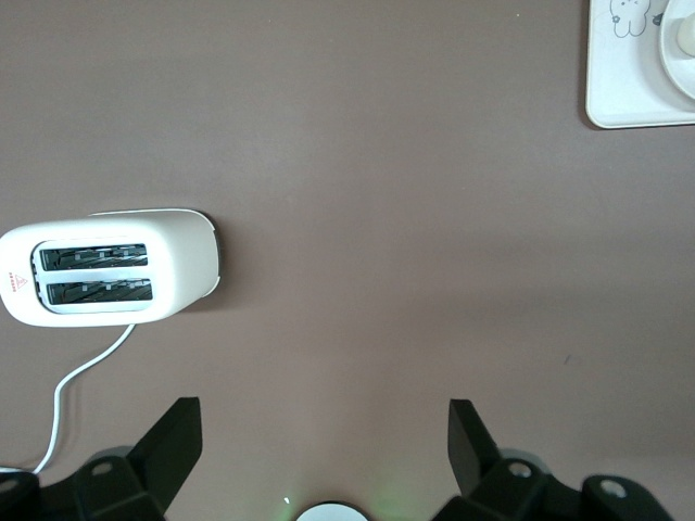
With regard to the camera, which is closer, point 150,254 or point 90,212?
point 150,254

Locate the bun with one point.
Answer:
(685,38)

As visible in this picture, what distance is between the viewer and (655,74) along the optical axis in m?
0.58

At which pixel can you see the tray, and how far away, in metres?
(624,92), 0.587 metres

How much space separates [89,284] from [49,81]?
30.8 cm

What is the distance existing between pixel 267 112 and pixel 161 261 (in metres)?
0.27

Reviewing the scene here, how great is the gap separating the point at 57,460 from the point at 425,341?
66.4cm

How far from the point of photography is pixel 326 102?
606 millimetres

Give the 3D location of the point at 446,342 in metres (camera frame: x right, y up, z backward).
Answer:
(0.151, -0.122, -0.664)

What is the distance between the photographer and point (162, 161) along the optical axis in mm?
627

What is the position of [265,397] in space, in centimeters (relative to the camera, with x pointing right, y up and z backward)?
(-14.0, -21.8, -68.9)

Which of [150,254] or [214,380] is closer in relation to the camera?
[150,254]

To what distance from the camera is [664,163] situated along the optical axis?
1.989ft

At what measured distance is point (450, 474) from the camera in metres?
0.70

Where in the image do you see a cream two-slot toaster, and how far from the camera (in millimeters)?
(110, 268), 509 millimeters

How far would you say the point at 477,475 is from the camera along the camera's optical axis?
0.12 m

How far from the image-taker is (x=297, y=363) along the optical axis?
0.68m

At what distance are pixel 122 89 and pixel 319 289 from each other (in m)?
0.41

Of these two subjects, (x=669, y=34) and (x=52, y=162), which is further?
(x=52, y=162)

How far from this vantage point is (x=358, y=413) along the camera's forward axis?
0.69m
